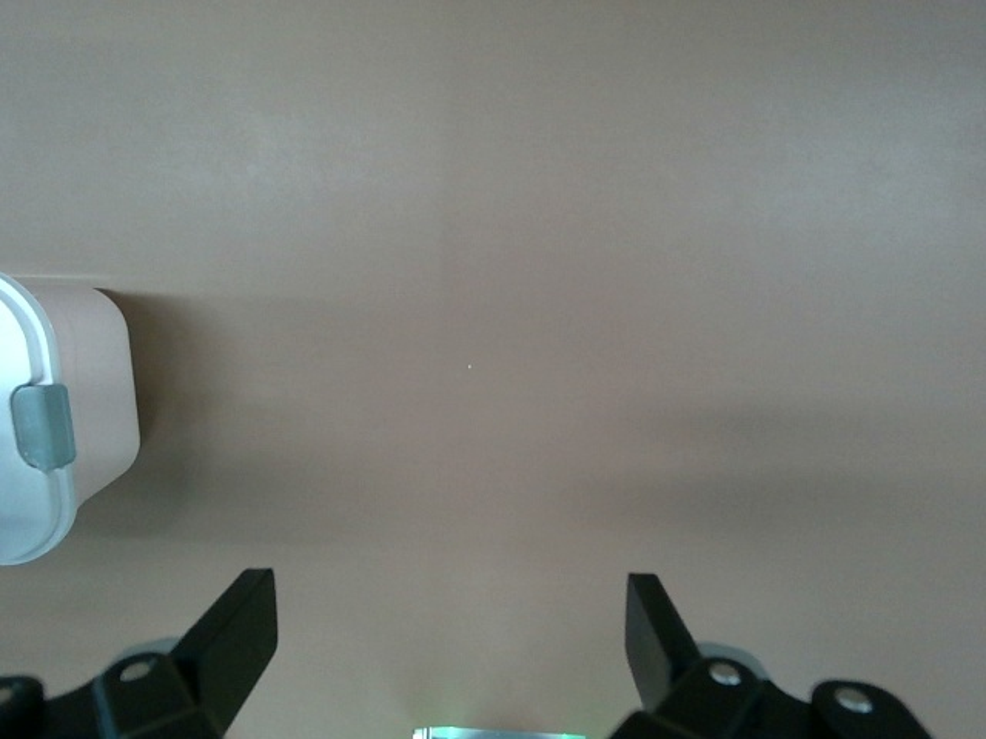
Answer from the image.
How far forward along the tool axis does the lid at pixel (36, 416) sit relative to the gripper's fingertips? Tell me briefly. 27.3 centimeters or so.
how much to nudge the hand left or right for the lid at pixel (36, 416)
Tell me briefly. Close to 32.4 centimeters to the left.
